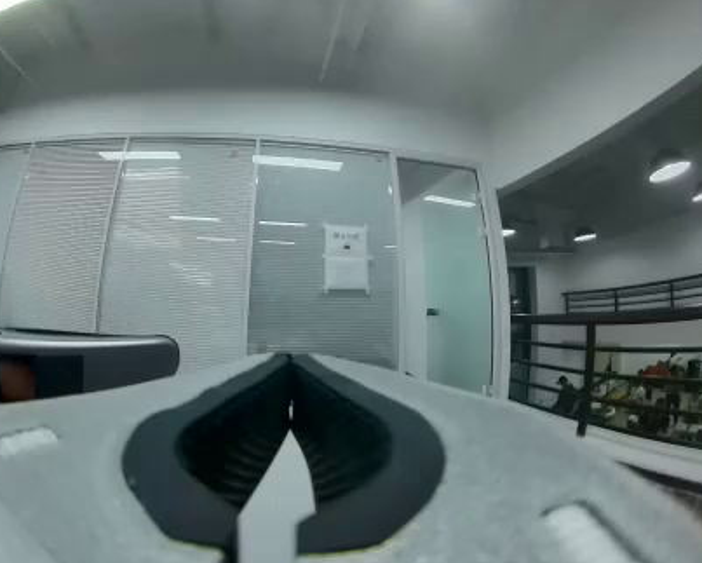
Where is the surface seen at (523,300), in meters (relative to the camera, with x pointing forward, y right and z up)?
(5.461, 3.639, -0.509)

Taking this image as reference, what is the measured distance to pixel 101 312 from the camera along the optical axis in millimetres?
1404

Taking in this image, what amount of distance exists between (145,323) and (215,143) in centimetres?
147.9

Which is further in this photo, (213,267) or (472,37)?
(472,37)

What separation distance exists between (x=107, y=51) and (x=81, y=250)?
217.2cm

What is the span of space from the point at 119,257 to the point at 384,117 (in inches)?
99.26

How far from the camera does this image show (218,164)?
1.691 meters

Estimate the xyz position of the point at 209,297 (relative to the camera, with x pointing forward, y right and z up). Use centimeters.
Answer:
(166.4, -95.6, -13.9)

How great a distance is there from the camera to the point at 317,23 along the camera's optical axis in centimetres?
165.4

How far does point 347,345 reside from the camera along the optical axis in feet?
6.468

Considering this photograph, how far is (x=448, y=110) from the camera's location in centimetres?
237.6

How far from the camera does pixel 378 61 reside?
7.022 ft

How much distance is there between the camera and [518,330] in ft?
10.550

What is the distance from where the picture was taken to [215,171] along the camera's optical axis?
1683 mm

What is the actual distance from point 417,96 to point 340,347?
2419 millimetres

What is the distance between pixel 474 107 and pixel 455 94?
25.9cm

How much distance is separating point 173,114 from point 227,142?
0.584 metres

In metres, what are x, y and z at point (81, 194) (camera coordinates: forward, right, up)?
(1.326, -2.120, 0.602)

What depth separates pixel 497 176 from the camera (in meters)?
2.474

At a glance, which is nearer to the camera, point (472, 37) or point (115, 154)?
point (115, 154)

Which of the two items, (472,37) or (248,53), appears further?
(472,37)
